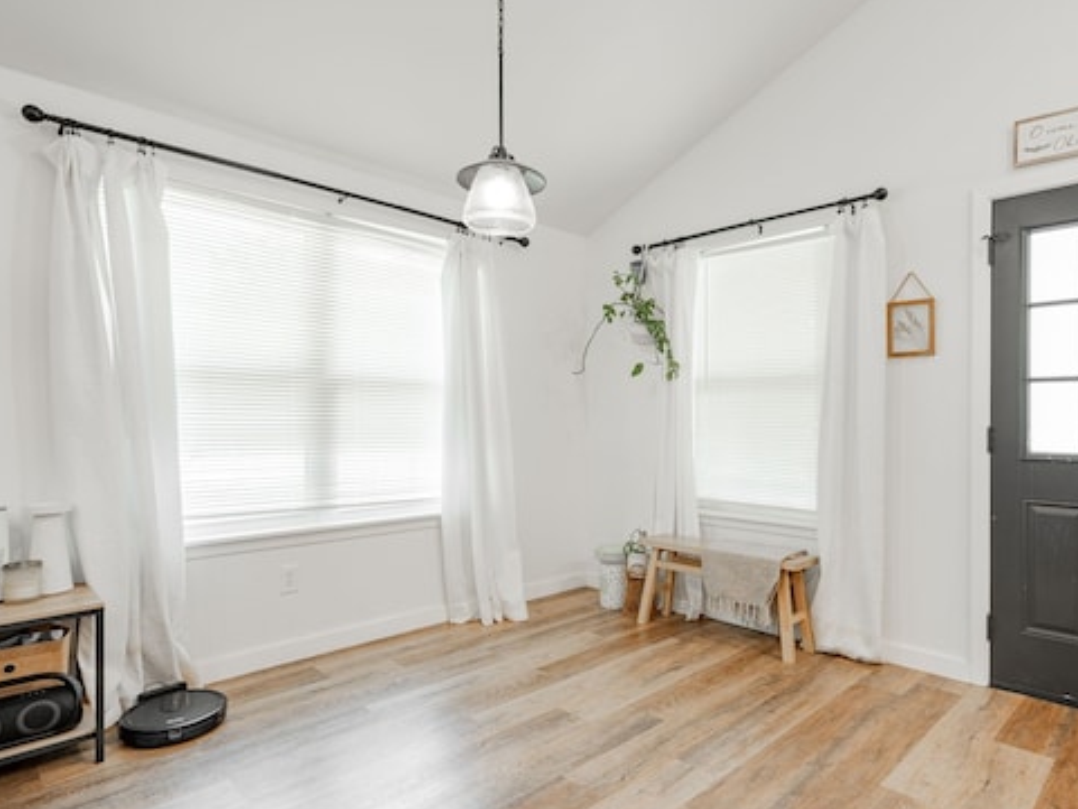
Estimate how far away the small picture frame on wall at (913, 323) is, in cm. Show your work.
Opposite edges: (910, 298), (910, 358)
True span ~ 28.0 cm
Span in the image = 358 - 298 = 60 px
Focal length ~ 680 px
Depth = focal length * true span / span in the image = 680 * 28.0 / 60 = 317.3 cm
